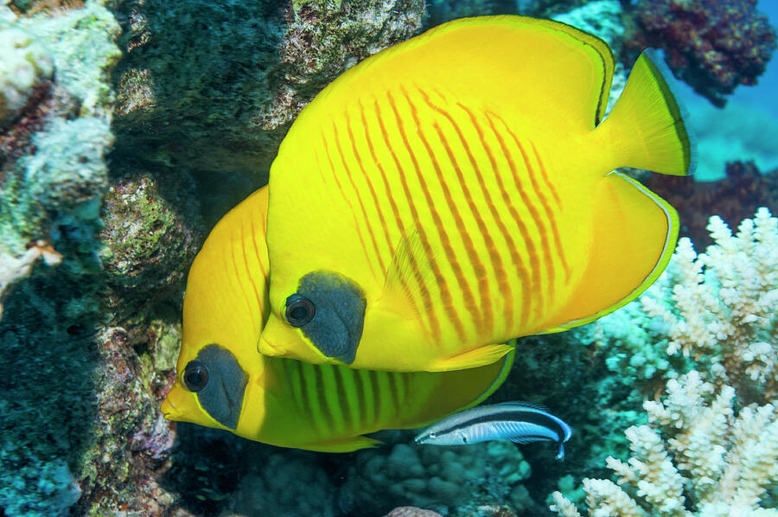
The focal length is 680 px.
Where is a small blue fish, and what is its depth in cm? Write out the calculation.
Location: (499, 426)
Edge pixels: (416, 437), (566, 424)
Apparent size = √((566 - 416)² + (437 - 424)²) = 151 px
Real size ≈ 6.3 cm
Depth = focal length · real size / apparent size = 680 · 6.3 / 151 = 28.4 cm
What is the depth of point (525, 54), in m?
0.218
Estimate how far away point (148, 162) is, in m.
0.304
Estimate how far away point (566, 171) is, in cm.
21.7
